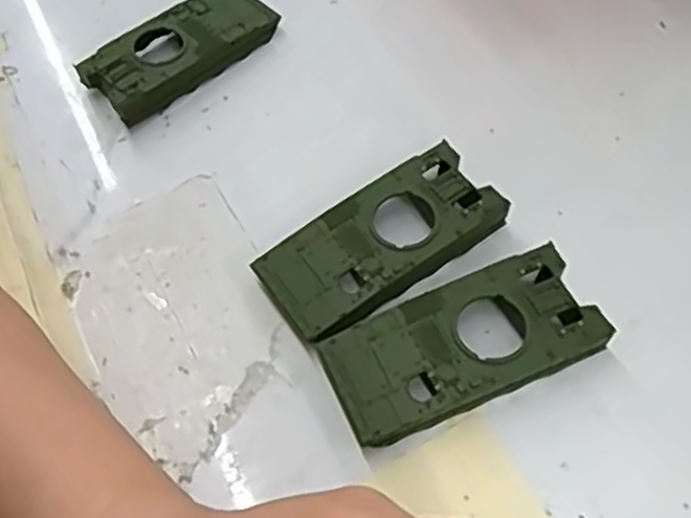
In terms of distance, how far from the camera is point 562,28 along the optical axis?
1.380 ft

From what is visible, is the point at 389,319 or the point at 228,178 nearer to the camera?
the point at 389,319

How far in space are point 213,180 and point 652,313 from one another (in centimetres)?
20.3

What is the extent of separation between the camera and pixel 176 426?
0.306 metres

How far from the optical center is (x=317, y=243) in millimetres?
331

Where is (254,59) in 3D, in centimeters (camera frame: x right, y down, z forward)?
(-5.0, -11.0, 41.2)

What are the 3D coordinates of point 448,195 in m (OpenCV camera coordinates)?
(0.044, -0.028, 0.337)

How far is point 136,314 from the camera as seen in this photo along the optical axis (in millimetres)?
331

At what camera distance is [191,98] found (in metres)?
0.396

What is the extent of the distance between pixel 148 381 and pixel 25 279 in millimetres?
78

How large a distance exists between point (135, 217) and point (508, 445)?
0.193 m

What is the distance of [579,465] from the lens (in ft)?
0.977

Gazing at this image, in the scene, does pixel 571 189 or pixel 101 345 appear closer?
pixel 101 345

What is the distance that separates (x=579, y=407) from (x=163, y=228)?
19.4 centimetres

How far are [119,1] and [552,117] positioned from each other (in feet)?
1.124

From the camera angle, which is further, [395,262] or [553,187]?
[553,187]

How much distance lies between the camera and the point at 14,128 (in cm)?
38.7

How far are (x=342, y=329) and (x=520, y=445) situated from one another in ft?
0.262

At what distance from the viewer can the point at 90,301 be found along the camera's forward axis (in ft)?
1.098

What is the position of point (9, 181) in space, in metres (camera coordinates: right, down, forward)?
(-0.168, -0.039, 0.367)

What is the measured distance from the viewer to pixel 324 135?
0.373 m
